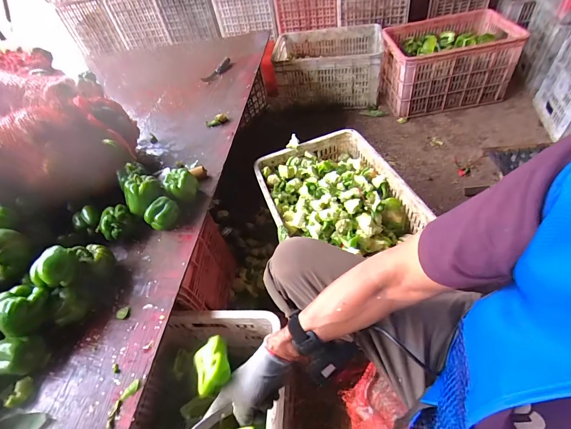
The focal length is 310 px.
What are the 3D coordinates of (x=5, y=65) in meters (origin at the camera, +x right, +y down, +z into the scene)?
(-1.288, -0.685, 1.432)

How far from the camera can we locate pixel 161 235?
742 millimetres

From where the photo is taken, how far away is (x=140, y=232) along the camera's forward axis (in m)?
0.743

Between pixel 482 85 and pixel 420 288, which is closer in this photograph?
pixel 420 288

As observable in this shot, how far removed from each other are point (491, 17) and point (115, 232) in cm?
171.2

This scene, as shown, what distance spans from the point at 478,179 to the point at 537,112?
492 mm

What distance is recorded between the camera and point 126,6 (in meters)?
1.819

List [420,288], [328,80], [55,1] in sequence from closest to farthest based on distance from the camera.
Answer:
1. [420,288]
2. [328,80]
3. [55,1]

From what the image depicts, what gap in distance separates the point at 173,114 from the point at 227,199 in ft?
1.184

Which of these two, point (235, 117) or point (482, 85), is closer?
point (235, 117)

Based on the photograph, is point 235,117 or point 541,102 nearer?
point 235,117

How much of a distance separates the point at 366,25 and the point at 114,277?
4.910ft

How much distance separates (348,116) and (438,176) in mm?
535

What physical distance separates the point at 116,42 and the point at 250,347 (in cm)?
211.4

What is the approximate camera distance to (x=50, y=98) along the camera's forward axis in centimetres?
76.4

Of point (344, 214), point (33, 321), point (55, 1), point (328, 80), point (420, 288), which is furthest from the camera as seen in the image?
point (55, 1)

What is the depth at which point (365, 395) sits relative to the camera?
539 millimetres

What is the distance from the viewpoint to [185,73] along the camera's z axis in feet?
4.856

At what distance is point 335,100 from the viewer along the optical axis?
1462mm

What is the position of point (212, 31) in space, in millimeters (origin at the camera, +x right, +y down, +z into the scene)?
(-414, -1037, 1761)

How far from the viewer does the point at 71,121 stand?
742 millimetres

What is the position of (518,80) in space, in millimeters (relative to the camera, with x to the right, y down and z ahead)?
(1031, -594, 1377)

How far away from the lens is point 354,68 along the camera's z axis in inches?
53.21
